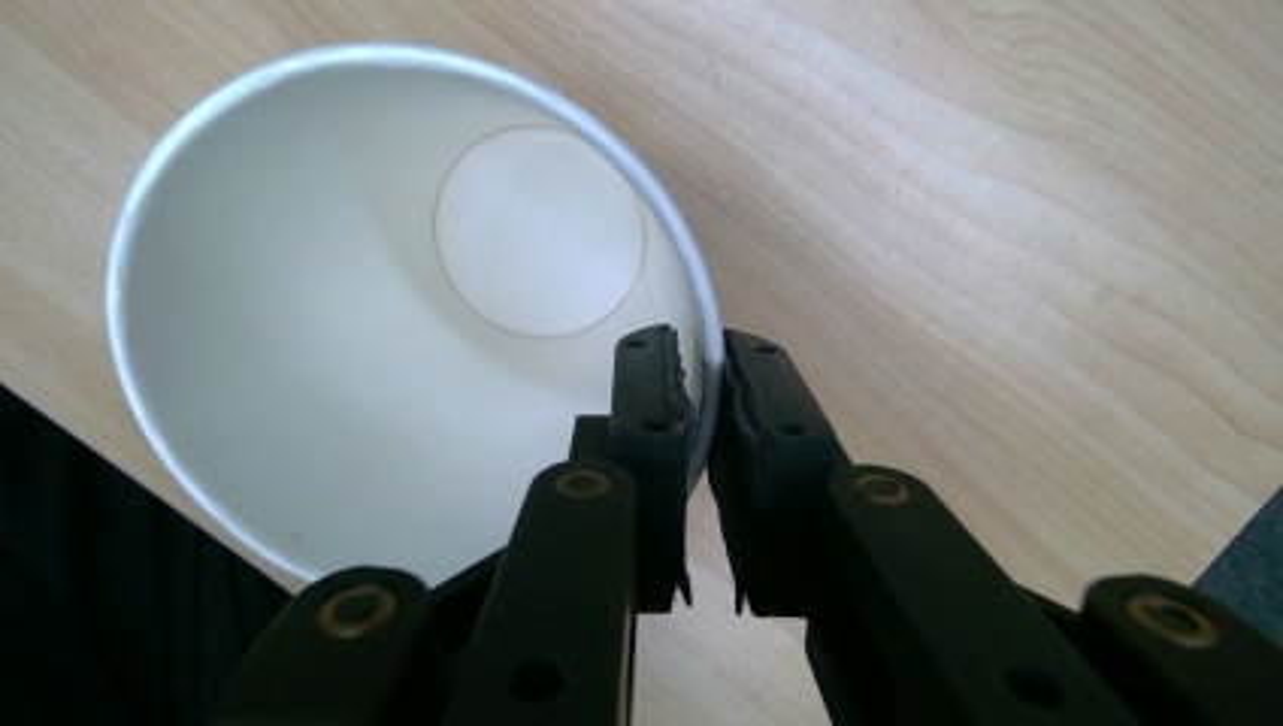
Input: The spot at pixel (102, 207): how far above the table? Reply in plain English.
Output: It's 0.000 metres up.
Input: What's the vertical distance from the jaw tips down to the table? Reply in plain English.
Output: The tips are 0.099 metres up.
